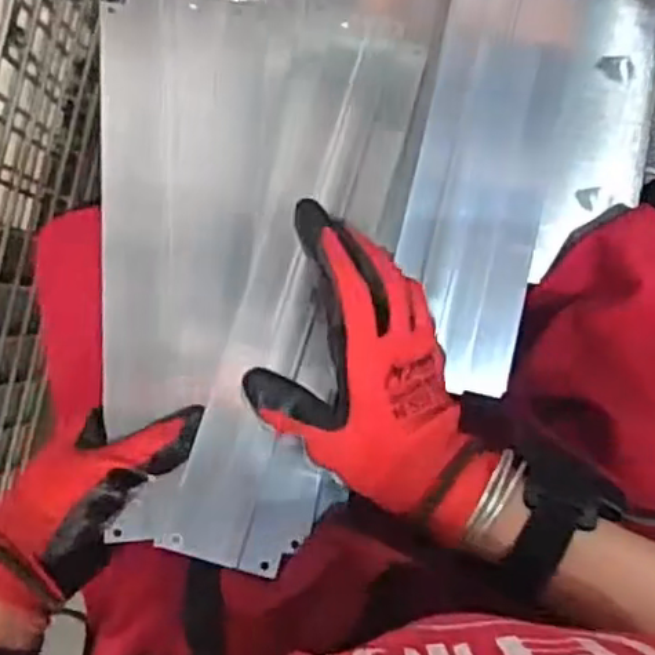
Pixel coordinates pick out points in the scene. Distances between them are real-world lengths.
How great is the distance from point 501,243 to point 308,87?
6.29 inches

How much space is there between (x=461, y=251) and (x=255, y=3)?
20.4cm

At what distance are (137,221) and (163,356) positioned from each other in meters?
0.09

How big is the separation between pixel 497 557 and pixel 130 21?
388 mm

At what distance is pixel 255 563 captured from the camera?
1.437 ft

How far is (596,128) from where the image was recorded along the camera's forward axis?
546 millimetres

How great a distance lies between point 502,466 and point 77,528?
0.711ft

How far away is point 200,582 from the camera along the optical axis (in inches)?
18.14

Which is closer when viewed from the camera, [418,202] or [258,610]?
[258,610]

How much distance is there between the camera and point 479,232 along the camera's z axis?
21.13 inches

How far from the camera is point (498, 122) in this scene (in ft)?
1.75

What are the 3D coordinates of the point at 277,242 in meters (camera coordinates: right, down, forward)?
(-0.029, -0.050, 0.481)

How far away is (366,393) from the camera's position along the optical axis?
1.321 feet

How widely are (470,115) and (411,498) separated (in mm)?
261

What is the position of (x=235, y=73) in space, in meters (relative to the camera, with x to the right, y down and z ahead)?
(-0.057, -0.157, 0.511)

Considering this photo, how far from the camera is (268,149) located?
491 millimetres

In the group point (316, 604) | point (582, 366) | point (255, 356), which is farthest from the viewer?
point (582, 366)

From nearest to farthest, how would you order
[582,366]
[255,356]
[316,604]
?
[316,604] < [255,356] < [582,366]

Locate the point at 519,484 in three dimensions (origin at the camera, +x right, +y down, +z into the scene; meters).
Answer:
(0.093, 0.076, 0.401)

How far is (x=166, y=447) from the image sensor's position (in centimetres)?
43.3

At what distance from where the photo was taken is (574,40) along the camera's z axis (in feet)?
1.73

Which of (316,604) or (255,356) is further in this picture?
(255,356)

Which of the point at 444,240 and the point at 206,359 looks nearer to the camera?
the point at 206,359
